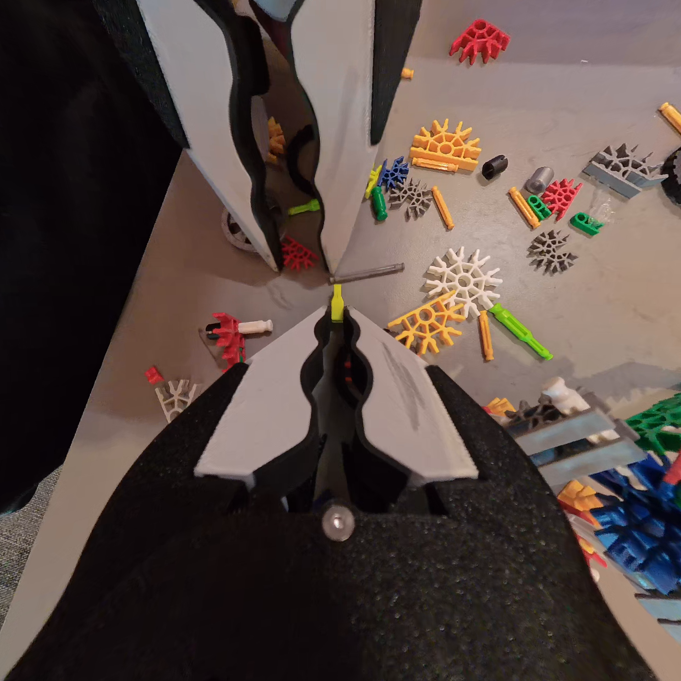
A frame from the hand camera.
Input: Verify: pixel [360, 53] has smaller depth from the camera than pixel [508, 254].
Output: Yes
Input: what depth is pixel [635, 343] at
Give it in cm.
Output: 14.3
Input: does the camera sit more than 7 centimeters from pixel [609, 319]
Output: Yes
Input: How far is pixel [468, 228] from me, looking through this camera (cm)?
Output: 15.8
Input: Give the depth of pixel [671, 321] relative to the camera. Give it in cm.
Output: 14.3
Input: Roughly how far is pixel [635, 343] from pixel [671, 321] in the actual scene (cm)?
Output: 2.1
